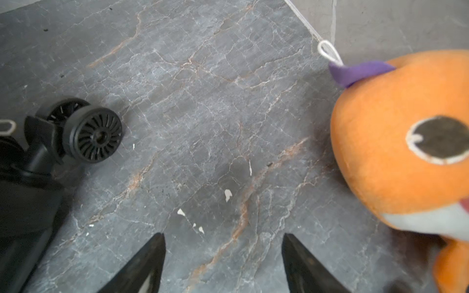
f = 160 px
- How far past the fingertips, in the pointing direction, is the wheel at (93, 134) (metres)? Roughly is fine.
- Estimated 0.07 metres.
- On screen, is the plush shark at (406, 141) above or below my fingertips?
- The plush shark at (406, 141) appears above the fingertips in the photo.
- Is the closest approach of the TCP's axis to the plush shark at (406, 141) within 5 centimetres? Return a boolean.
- False
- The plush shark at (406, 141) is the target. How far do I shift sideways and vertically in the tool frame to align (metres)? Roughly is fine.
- You'd move 0.10 metres right and 0.05 metres up.
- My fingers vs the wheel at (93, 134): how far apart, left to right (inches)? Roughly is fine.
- Looks like 5 inches left.
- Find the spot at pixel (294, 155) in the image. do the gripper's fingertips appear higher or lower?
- The gripper's fingertips are lower in the image.
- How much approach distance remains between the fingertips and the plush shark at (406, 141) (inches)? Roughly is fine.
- 1 inch or so.
